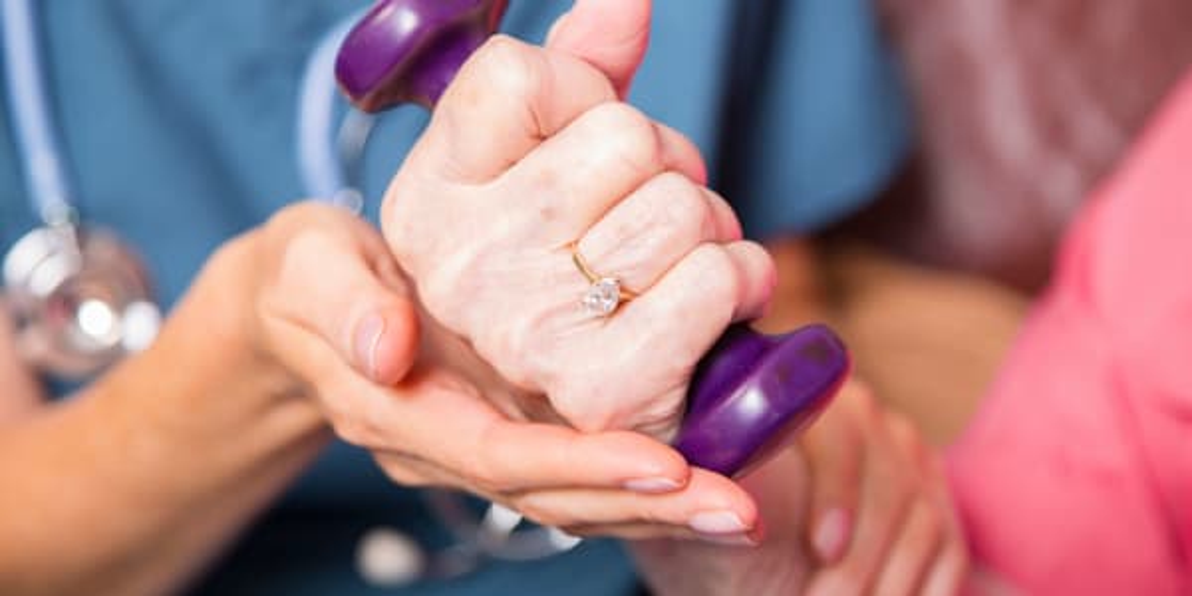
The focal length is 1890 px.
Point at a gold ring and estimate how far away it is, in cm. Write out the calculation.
Position in the image: (598, 287)
Edges: (567, 245), (616, 308)
Size in the image = sqrt((616 - 567)^2 + (308 - 245)^2) = 80 px
Real size ≈ 1.9 cm
Depth = focal length * real size / size in the image = 1890 * 1.9 / 80 = 44.9 cm
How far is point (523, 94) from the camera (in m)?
0.44
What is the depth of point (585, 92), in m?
0.45
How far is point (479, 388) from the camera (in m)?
0.51
